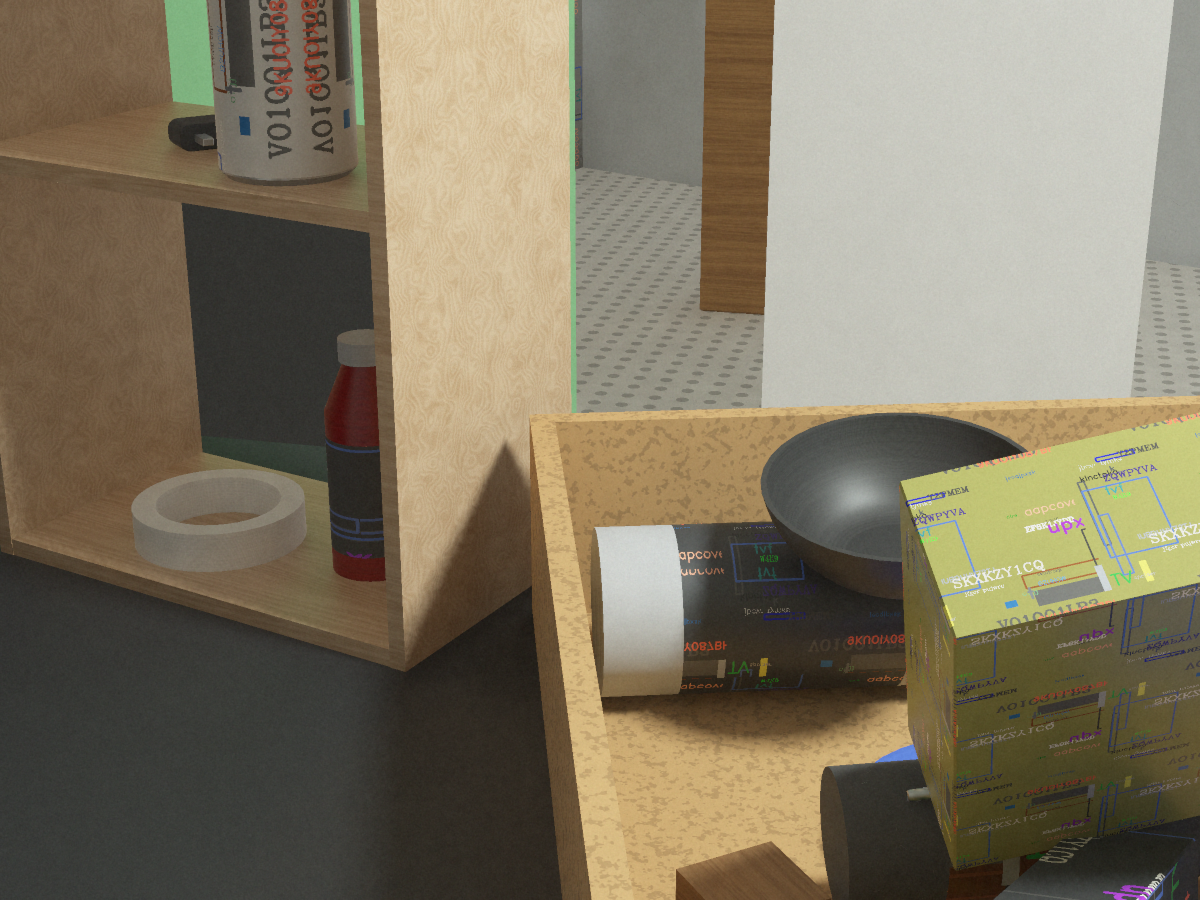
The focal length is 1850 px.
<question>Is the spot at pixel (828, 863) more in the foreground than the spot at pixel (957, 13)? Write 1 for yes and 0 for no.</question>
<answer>1</answer>
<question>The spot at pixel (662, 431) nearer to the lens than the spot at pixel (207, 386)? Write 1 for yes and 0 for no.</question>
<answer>1</answer>
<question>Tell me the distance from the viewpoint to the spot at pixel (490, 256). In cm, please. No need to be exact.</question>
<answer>99 centimetres or so.</answer>
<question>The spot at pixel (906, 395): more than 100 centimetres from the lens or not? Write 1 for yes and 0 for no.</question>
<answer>1</answer>
